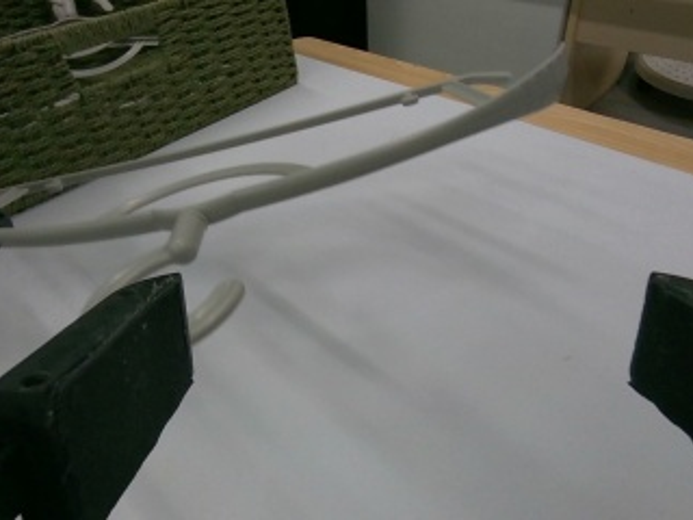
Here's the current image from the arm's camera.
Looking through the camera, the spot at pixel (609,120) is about 18.1 in away.
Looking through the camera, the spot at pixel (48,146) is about 15.7 in away.
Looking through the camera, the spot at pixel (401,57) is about 68.6 in away.
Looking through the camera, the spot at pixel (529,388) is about 9.4 in away.
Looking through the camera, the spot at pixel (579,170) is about 14.7 in away.
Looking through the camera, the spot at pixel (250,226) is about 14.3 in away.
